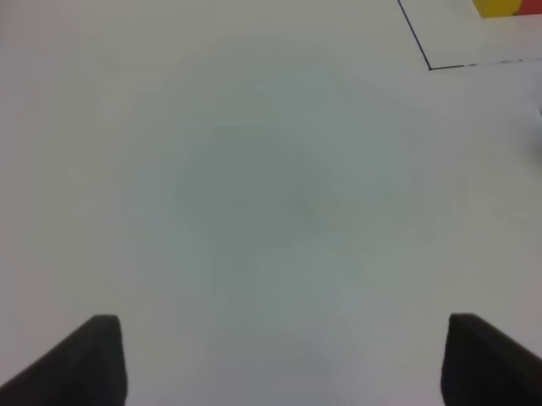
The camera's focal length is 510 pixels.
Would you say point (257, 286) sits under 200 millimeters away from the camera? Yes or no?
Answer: No.
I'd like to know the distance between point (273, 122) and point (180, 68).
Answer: 124 millimeters.
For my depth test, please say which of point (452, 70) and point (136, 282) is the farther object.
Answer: Point (452, 70).
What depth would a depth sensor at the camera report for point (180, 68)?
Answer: 529 millimeters.
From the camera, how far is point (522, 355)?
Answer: 99 millimeters.
